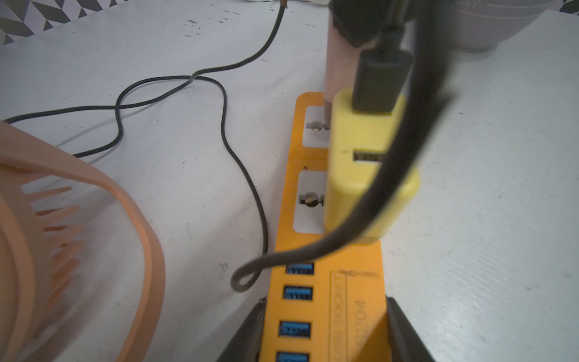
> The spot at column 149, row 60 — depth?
Looks like 24.4 cm.
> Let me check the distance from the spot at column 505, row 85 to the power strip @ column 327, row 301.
Somewhere around 26.6 cm.
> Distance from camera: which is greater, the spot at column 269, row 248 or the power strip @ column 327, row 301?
The spot at column 269, row 248, by depth.
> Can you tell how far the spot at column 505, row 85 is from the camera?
About 20.0 cm.
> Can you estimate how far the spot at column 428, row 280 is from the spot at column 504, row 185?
Roughly 9.5 cm.
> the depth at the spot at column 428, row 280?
It's 11.6 cm away.
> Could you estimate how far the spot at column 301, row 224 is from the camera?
Estimated at 10.6 cm.
